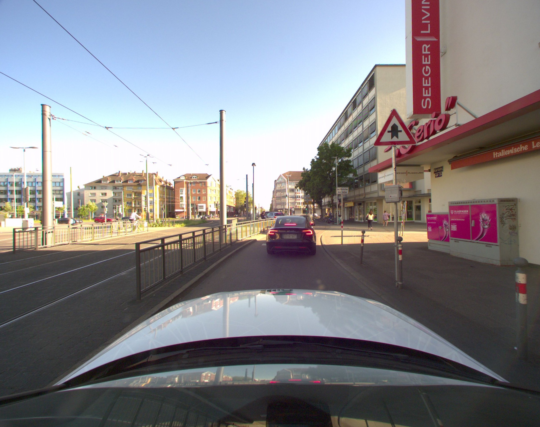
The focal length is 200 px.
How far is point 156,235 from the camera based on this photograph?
47.0ft

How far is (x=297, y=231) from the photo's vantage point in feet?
22.7

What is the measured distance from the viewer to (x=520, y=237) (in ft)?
16.9

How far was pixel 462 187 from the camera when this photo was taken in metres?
6.69

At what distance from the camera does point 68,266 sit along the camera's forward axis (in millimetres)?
5726

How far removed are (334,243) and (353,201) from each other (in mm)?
21139

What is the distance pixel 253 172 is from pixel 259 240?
14.9ft

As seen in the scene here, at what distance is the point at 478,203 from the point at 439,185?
2101 mm

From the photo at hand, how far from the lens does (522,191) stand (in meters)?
5.08

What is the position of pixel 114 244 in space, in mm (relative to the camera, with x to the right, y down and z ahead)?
(-8018, 1581, 10163)

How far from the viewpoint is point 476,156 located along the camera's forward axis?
19.1ft

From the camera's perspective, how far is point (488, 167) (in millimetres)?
5866

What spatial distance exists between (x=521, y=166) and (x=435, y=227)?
112 inches

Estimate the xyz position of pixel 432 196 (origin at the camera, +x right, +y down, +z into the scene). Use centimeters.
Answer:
(617, -61, 787)

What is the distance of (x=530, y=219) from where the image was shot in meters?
4.94

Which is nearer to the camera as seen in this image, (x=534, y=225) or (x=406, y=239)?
(x=534, y=225)

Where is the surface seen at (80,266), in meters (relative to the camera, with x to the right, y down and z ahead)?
(-5.49, 1.52, 5.75)

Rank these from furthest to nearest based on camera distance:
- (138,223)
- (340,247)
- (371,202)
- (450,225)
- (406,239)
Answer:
(371,202), (138,223), (406,239), (340,247), (450,225)

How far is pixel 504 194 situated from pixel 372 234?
8235 millimetres

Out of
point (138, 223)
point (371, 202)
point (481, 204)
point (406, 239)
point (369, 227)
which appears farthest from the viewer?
point (371, 202)

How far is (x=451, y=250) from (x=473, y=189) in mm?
1995
